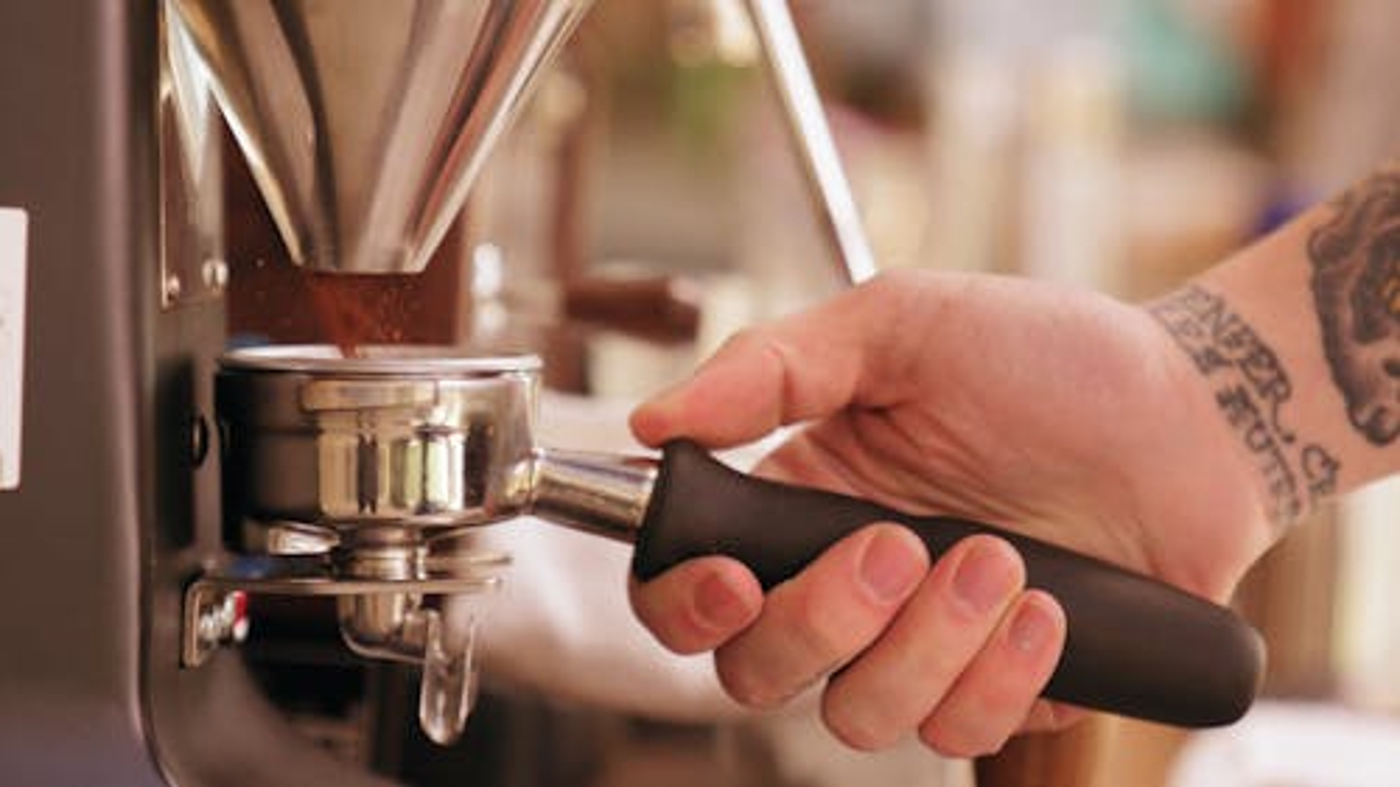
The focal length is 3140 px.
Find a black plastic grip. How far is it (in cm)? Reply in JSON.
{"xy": [1099, 597], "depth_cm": 64.0}
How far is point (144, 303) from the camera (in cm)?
56.6
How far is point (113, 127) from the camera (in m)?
0.559
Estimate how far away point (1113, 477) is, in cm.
74.9
